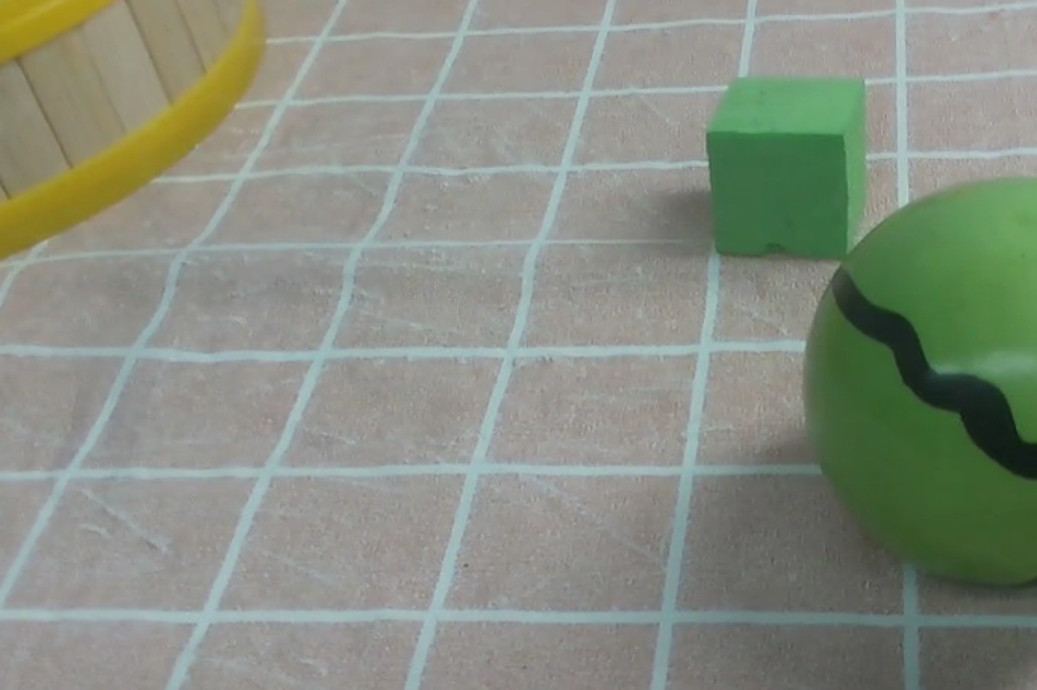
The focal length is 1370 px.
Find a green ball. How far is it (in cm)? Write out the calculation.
Location: (1019, 366)
Endpoints: (1017, 179), (1017, 589)
Size in the image = 589 − 179 = 410 px
Actual size ≈ 7.5 cm
Depth = focal length × actual size / size in the image = 1370 × 7.5 / 410 = 25.1 cm
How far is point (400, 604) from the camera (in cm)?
28.8
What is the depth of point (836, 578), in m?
0.282
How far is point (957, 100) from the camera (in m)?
0.407
